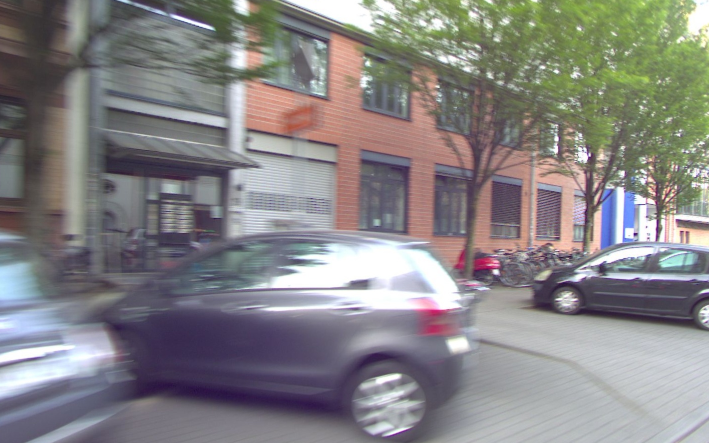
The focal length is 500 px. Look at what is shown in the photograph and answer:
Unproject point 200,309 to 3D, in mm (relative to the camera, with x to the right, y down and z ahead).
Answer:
(-1262, 695, 3977)

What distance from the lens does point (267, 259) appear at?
158 inches

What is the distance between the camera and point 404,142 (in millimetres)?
16940

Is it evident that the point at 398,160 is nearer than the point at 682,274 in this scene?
No

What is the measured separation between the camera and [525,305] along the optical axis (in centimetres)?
1083

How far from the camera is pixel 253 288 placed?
3.95 meters

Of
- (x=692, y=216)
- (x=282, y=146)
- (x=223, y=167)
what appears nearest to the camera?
(x=223, y=167)

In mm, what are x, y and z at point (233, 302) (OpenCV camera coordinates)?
(-990, 635, 3975)

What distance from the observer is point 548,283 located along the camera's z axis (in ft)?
35.1

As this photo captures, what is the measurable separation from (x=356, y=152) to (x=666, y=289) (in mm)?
8914

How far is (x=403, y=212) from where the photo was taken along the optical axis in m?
17.4

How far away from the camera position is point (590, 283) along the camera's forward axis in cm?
1031

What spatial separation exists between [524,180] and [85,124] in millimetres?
17466

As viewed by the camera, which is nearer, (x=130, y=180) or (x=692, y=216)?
(x=130, y=180)

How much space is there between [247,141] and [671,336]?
398 inches

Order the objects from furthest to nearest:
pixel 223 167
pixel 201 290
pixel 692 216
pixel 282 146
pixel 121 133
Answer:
pixel 692 216 > pixel 282 146 > pixel 223 167 > pixel 121 133 > pixel 201 290

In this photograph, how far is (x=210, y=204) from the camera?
44.8 ft

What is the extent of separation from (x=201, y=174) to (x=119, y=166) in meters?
2.00

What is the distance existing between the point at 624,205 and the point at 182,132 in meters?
26.5

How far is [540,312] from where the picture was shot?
9848 millimetres

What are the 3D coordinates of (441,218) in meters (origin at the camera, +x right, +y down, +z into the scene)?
(3.16, -0.12, 18.47)

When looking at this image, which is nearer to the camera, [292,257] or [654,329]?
[292,257]

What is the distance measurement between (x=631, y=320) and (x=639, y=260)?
1.18 meters
